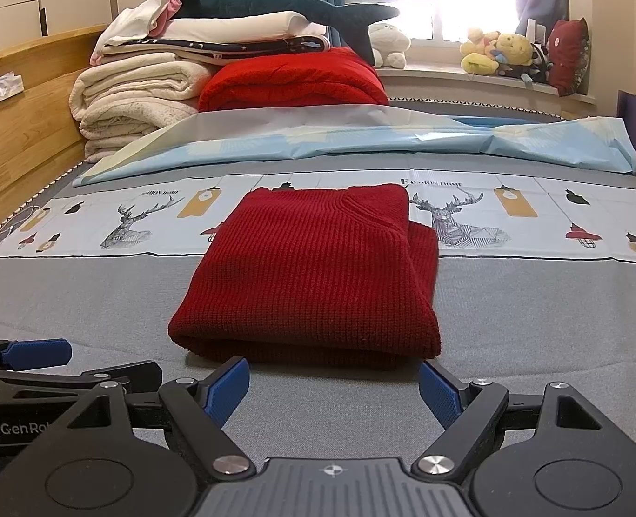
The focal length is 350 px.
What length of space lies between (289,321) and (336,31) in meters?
1.140

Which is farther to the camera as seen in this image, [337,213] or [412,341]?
[337,213]

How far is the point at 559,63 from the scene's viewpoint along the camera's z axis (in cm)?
108.3

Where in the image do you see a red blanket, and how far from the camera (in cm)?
(291, 81), 90.4 cm

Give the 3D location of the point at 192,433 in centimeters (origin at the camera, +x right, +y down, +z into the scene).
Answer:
(-2.8, 3.8, 6.6)

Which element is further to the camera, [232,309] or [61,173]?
[61,173]

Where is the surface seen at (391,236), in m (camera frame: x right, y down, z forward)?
(0.074, -0.023, 0.348)

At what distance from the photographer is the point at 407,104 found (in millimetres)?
1292

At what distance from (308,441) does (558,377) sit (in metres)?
0.253

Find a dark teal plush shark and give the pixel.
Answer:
(282, 4)

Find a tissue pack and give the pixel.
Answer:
(5, 83)

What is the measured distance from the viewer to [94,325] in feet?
1.355

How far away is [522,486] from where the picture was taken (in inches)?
1.69

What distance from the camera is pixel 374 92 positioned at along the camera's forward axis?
93.0 centimetres

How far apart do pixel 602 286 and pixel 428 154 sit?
537 mm

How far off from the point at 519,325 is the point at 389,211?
0.674 feet

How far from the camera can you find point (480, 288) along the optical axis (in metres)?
0.398

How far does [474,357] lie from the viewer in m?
0.315

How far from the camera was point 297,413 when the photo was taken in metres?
0.289

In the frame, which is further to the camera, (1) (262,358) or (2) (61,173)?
(2) (61,173)
